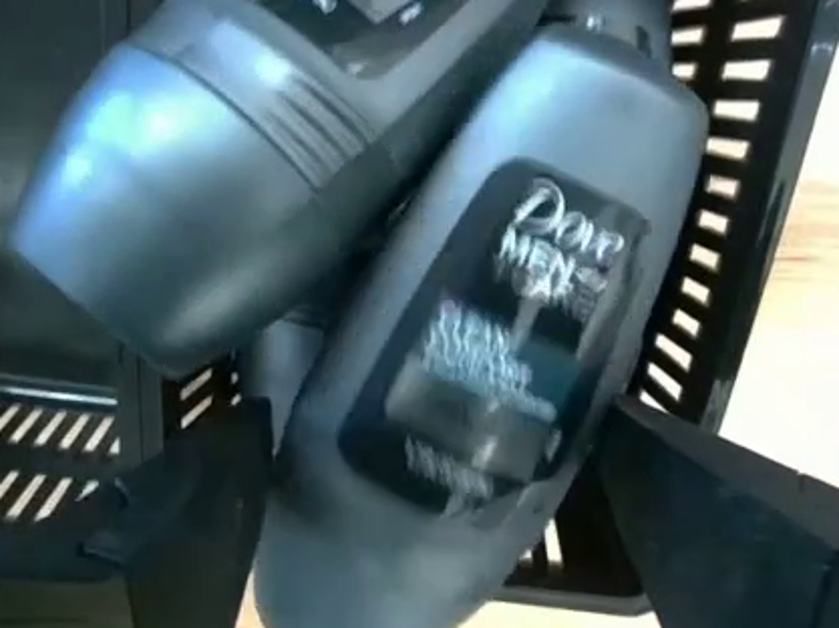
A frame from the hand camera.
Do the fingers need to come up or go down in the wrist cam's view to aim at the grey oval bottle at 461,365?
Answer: up
